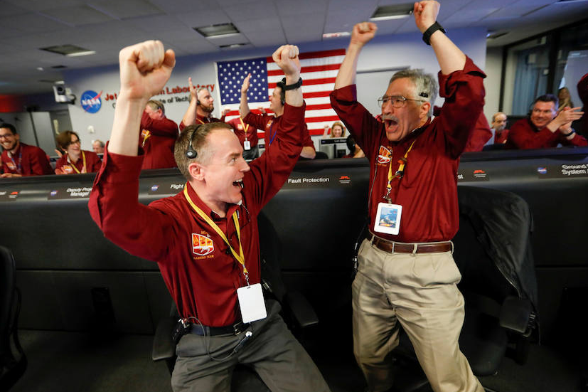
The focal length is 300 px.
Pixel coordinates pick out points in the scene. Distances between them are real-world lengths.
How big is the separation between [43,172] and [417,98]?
410 centimetres

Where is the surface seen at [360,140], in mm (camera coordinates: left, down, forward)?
(-315, -262, 1444)

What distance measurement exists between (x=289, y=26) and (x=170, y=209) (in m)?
5.40

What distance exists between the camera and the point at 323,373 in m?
1.76

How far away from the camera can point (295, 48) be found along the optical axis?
1169mm

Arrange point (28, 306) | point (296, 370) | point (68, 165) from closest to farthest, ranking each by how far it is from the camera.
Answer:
1. point (296, 370)
2. point (28, 306)
3. point (68, 165)

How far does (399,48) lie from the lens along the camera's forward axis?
6710mm

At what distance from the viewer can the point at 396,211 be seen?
1184 millimetres

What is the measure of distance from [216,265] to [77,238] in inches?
55.0

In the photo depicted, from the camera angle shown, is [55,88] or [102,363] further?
[55,88]

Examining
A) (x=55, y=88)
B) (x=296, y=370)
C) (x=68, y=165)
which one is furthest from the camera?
(x=55, y=88)

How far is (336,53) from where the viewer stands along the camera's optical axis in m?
6.76

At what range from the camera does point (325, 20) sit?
17.3 feet

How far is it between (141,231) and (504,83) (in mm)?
9890

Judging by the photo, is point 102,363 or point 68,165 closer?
point 102,363

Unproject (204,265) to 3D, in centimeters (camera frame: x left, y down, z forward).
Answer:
(33, 26, 110)

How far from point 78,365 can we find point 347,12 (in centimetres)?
553

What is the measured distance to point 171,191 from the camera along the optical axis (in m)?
1.82

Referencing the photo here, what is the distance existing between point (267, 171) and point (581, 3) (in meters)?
6.79

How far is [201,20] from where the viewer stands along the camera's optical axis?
15.9 feet

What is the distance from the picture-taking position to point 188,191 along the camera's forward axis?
3.87 ft

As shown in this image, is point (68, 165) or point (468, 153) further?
point (68, 165)

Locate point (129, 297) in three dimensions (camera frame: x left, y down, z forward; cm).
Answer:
(112, 69, 205)
